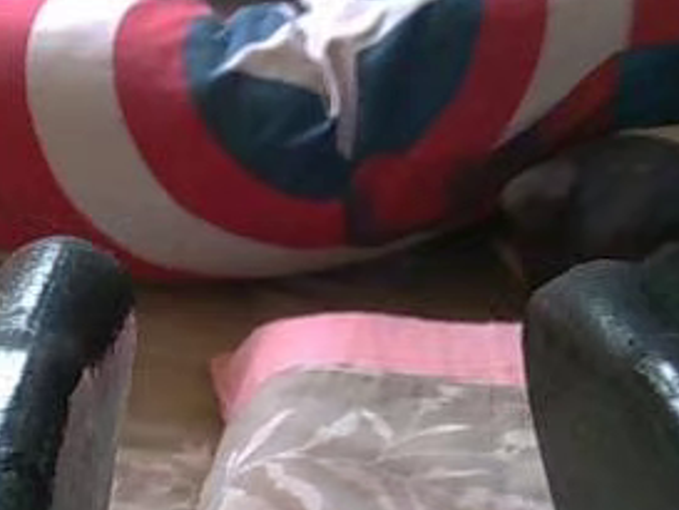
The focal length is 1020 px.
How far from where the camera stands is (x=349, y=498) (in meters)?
0.478

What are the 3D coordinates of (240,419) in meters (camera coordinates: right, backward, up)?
(-0.058, -0.570, -0.095)

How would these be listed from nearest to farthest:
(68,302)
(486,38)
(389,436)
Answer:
(68,302)
(389,436)
(486,38)

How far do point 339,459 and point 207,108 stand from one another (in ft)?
0.878

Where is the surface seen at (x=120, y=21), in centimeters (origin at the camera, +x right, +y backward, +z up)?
(-15.3, -68.0, 16.3)

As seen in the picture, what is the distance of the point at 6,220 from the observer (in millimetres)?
680

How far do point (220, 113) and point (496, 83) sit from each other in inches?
7.56

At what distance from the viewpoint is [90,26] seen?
2.207ft

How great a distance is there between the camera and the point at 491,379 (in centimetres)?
57.2

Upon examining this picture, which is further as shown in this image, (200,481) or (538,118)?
(538,118)

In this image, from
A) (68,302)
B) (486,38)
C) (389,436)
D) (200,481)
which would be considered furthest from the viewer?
(486,38)

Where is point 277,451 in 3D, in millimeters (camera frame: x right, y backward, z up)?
(-33, -508, -101)

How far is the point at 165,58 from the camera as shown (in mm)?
665

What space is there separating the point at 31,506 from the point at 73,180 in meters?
0.625

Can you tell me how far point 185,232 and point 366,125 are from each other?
5.71 inches

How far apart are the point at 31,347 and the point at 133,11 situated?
0.657 meters

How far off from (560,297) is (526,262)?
62.2 centimetres

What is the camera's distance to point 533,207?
0.675 meters

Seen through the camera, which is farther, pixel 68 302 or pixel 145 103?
pixel 145 103

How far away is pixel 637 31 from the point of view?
27.57 inches

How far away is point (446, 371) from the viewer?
576 mm

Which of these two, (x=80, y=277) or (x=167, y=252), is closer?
(x=80, y=277)

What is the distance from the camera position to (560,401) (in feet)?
0.327
